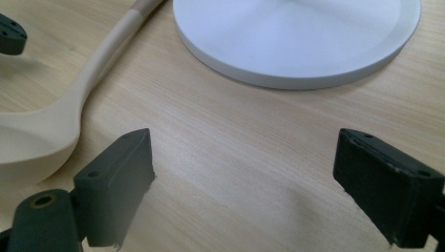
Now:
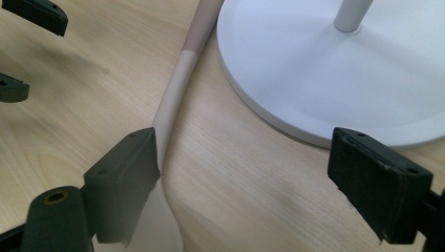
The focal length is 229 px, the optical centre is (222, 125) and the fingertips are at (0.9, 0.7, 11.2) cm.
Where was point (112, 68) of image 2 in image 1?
[78, 45]
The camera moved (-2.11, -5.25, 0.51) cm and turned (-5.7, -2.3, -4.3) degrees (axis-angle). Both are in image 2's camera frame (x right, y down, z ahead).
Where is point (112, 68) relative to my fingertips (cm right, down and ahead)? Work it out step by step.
In image 1: (78, 45)
Lens distortion: small
Without the rotation = (78, 45) rotated by (5.7, 2.3, 4.3) degrees = (92, 10)
Shift in y = 10 - 68 = -58 px
Pixels from centre = 10 - 125 = -115 px
Depth = (focal length * move down - pixels from centre * move ahead) / shift = (229 * (-5.25) - (-115) * 0.51) / (-58) = (-1202.25 - (-58.65)) / (-58) = -1143.6 / (-58) = 19.7 cm
Right of the camera = (x - centre x) * depth / focal length = (112 - 222) * 19.7 / 229 = -9.5 cm
Down from the camera = (y - centre y) * depth / focal length = (68 - 125) * 19.7 / 229 = -4.9 cm
From the fingertips = (right, down, depth) - fingertips = (-9.5, -4.9, 19.7) - (0.9, 0.7, 11.2) = (-10.4, -5.6, 8.5) cm
Between the fingers? no
